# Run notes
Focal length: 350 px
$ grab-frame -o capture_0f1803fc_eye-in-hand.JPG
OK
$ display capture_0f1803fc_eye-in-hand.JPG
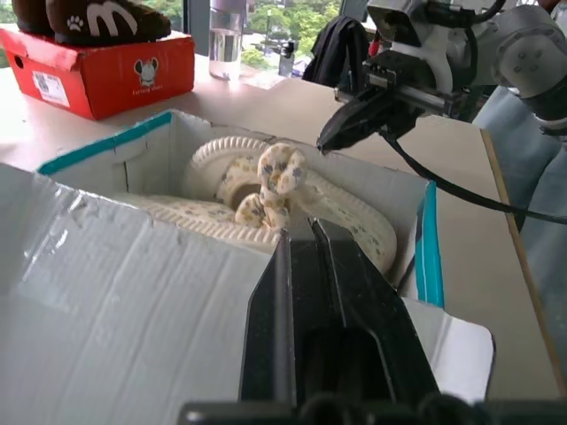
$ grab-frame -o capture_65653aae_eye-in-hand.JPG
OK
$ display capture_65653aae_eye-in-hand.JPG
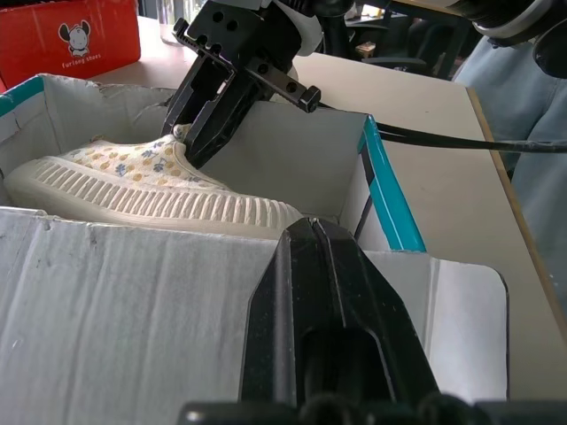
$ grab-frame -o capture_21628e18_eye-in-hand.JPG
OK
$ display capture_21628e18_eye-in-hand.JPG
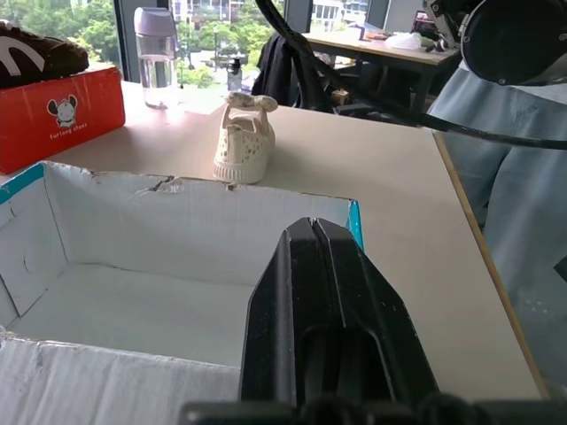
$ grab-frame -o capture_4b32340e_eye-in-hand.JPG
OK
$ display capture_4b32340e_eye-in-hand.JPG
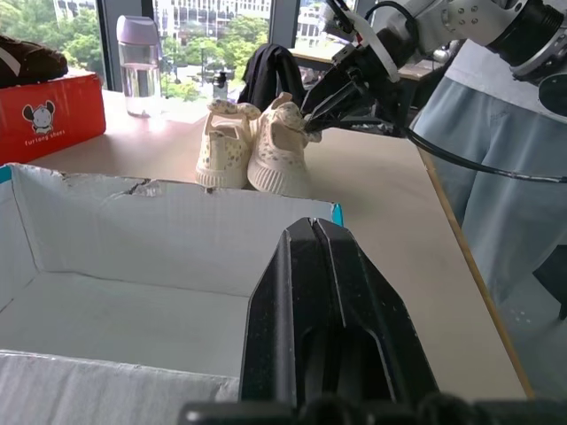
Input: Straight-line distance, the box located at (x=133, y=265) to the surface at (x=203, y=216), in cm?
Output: About 7 cm.
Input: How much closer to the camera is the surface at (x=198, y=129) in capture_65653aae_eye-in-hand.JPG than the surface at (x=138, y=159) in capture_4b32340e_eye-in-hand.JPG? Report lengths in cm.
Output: 26 cm.
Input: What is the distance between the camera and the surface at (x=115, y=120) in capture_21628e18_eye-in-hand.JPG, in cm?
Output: About 52 cm.
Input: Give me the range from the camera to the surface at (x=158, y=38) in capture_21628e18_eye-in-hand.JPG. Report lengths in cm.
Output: About 57 cm.
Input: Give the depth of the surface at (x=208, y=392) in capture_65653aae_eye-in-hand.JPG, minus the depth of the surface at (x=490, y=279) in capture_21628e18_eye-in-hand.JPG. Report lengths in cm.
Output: -22 cm.
